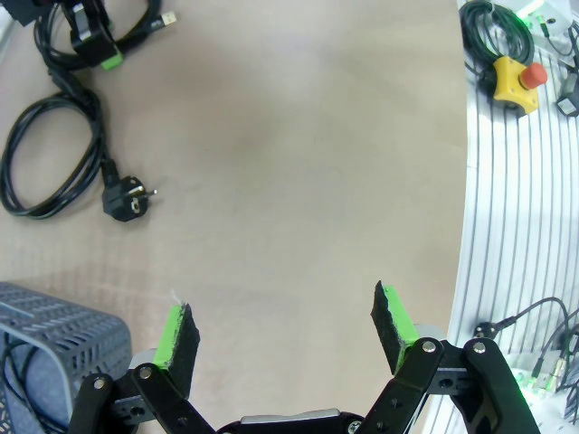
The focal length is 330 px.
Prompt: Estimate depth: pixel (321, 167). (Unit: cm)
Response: 29.2

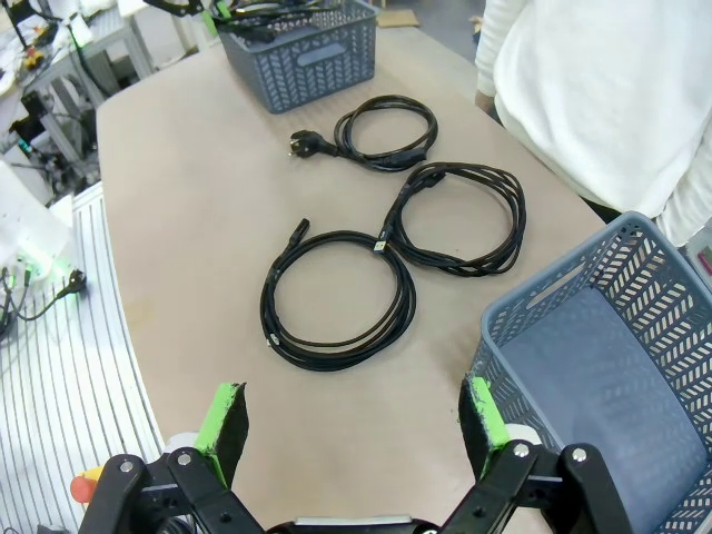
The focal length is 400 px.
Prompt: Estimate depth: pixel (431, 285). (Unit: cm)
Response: 44.2

